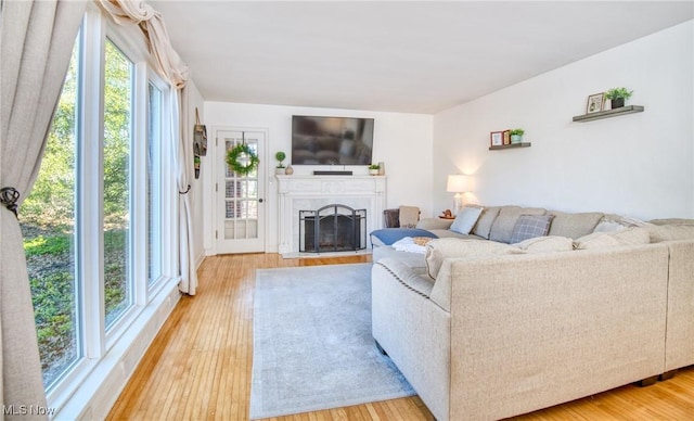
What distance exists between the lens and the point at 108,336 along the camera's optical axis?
211 centimetres

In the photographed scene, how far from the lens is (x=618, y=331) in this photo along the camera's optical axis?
179 cm

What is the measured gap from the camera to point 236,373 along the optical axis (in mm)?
2158

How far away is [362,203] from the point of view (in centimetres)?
610

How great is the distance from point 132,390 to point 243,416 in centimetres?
73

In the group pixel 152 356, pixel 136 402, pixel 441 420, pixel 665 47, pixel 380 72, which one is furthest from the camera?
pixel 380 72

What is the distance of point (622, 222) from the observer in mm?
2902

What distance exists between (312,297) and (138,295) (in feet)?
5.10

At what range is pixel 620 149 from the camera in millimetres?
3271

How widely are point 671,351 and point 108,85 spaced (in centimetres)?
372

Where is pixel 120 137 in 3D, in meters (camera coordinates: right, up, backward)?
(-1.58, 0.51, -2.42)

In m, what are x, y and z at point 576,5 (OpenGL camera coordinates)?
(1.63, 1.46, -2.47)

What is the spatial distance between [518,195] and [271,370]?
373 centimetres

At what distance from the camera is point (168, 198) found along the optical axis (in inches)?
133

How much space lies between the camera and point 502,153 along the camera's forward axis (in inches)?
186

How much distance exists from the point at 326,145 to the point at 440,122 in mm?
2108

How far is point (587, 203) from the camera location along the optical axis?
360cm

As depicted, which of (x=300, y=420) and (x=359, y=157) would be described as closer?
(x=300, y=420)

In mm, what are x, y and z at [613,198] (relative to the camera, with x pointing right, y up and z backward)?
(2568, 120, -3344)

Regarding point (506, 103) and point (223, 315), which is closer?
point (223, 315)

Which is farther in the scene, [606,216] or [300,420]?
[606,216]

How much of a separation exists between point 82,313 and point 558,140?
451 cm

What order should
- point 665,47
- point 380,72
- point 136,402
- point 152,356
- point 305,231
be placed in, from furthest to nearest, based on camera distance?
point 305,231, point 380,72, point 665,47, point 152,356, point 136,402
